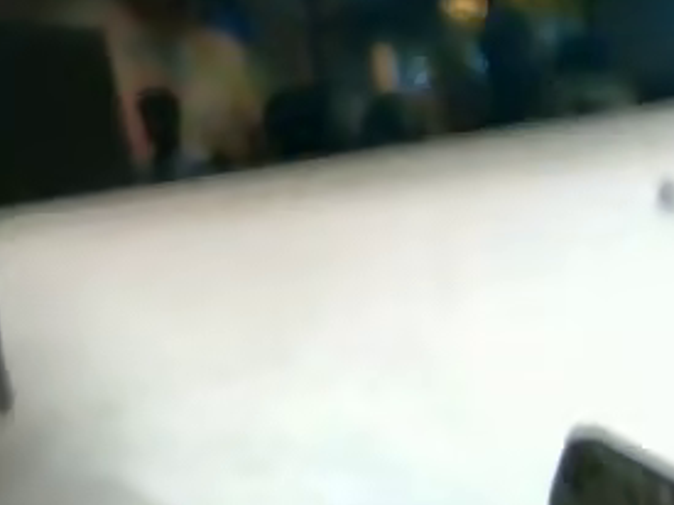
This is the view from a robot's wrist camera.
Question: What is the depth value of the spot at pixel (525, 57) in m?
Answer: 1.081

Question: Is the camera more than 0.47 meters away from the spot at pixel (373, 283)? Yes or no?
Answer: yes

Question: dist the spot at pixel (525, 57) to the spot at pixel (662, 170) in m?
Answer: 0.502

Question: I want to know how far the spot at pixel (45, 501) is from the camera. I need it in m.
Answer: 0.877

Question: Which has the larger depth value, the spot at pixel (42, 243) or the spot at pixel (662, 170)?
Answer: spot at pixel (42, 243)

